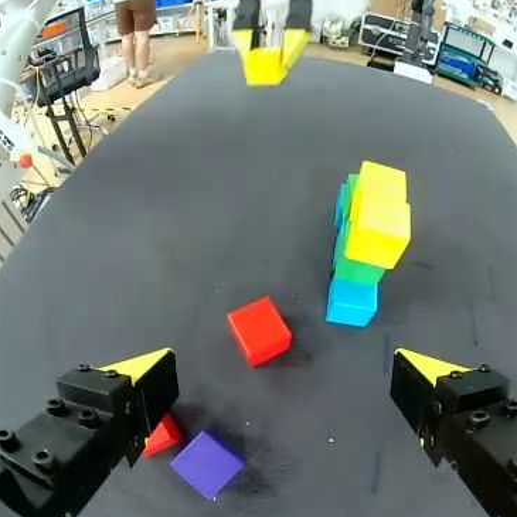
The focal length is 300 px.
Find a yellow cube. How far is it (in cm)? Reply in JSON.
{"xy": [381, 227], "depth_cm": 15.5}
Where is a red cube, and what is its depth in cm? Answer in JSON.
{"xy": [262, 336], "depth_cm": 17.4}
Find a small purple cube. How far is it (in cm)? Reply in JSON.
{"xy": [206, 463], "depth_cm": 12.3}
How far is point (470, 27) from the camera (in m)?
2.599
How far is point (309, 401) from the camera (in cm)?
17.8
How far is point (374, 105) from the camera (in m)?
0.440
